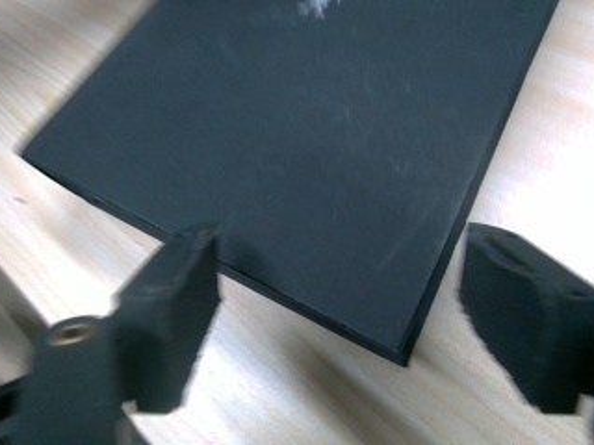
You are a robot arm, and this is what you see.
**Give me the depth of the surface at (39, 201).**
about 18.3 cm

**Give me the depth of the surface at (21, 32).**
about 24.3 cm

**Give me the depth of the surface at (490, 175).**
about 14.8 cm

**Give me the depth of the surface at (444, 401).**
about 11.9 cm

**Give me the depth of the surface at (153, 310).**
about 6.4 cm

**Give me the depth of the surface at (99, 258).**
about 16.4 cm

